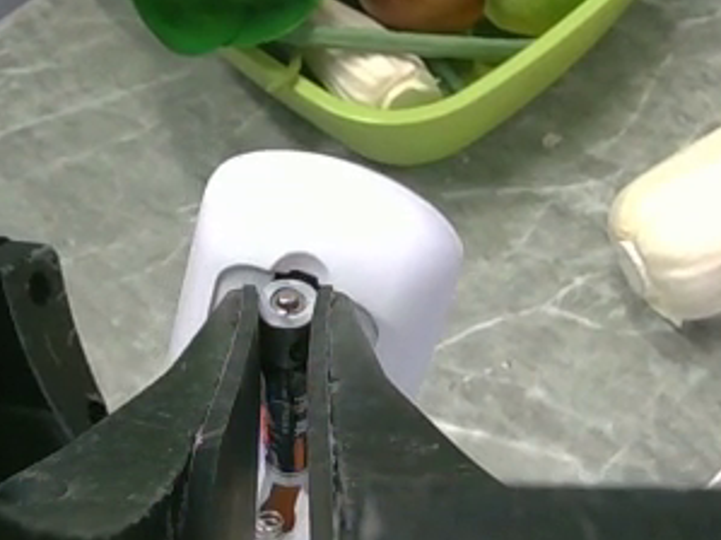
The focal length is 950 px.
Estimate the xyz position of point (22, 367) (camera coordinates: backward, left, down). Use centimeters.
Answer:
(-20.0, 7.1, 2.1)

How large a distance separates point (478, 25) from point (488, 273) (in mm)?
135

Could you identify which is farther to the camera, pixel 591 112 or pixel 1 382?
pixel 591 112

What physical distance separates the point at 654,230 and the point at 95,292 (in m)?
0.29

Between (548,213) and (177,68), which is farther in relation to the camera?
(177,68)

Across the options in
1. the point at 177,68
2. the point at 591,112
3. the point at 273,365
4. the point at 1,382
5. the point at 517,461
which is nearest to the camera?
the point at 273,365

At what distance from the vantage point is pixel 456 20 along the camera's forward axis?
492 millimetres

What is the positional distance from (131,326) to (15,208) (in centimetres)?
11.6

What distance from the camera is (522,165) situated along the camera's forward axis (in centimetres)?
52.3

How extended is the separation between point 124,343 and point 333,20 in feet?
0.66

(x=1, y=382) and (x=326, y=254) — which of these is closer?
(x=326, y=254)

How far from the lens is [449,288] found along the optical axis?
0.534ft

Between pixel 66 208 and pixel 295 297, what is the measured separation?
0.44m

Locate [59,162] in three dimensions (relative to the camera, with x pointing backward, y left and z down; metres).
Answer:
(-0.565, 0.183, -0.065)

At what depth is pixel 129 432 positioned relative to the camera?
9.0cm

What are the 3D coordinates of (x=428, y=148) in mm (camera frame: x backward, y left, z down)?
(-489, -35, -63)

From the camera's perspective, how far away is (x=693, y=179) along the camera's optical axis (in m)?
0.43

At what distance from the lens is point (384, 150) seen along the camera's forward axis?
19.43 inches

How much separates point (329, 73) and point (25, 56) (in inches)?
9.79

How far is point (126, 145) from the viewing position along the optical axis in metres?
0.56

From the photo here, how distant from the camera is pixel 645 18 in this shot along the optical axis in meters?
0.56

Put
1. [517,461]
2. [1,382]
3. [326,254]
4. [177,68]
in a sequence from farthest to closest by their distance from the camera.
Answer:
[177,68], [517,461], [1,382], [326,254]

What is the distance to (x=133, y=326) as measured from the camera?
1.657 feet
